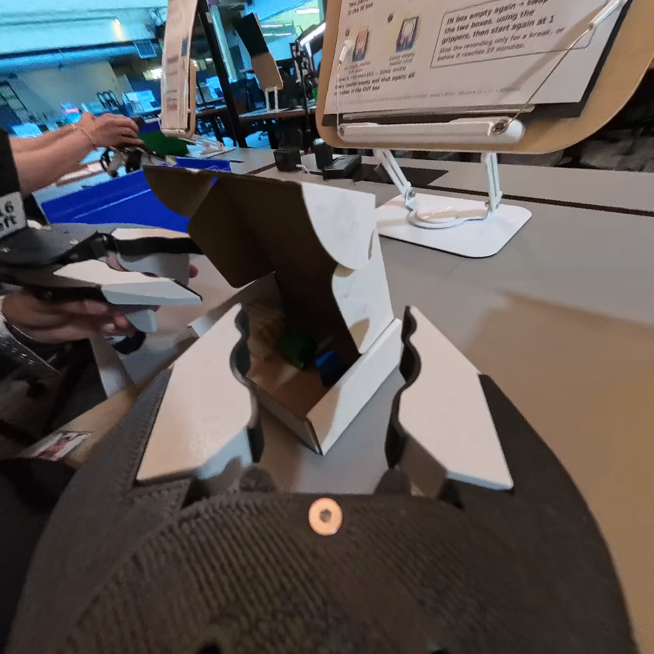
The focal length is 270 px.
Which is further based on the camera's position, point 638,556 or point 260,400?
point 260,400

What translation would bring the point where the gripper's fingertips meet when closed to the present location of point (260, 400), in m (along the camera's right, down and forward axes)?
(-0.054, 0.075, 0.072)

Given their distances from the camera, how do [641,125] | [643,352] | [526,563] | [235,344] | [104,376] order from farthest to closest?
[641,125] > [104,376] > [643,352] > [235,344] > [526,563]

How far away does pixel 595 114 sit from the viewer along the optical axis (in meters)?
0.218

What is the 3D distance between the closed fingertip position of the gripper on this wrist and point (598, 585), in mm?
130

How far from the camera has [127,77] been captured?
4870 millimetres

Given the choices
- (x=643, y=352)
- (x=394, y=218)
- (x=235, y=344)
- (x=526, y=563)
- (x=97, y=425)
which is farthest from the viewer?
(x=394, y=218)

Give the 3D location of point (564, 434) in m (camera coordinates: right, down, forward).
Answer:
(0.159, 0.072, 0.184)

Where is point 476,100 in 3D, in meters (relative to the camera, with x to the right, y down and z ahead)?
(0.141, -0.214, 0.259)

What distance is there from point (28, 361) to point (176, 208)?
224 millimetres

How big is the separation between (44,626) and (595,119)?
375 mm

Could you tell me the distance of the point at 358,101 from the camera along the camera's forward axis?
0.338m

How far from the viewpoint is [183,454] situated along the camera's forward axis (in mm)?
64

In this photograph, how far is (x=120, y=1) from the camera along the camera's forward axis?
4.455 metres

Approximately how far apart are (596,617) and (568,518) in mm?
15

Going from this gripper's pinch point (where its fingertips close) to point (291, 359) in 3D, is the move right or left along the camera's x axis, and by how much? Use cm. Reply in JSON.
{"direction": "left", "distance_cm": 3.3}

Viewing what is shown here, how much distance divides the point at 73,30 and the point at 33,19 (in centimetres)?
45.8

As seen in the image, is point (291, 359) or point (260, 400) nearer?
point (260, 400)

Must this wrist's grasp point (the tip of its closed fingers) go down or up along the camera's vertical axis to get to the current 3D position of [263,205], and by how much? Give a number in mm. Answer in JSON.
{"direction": "up", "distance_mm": 58}

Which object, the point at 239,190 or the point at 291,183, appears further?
the point at 239,190

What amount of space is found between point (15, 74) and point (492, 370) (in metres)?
7.460

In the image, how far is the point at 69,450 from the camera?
0.309m

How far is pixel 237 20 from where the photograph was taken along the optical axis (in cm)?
207.1

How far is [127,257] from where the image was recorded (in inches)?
10.07

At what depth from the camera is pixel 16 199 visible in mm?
214

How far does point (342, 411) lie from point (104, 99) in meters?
7.313

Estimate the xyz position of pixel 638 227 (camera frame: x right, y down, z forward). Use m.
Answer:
(0.390, -0.125, 0.343)
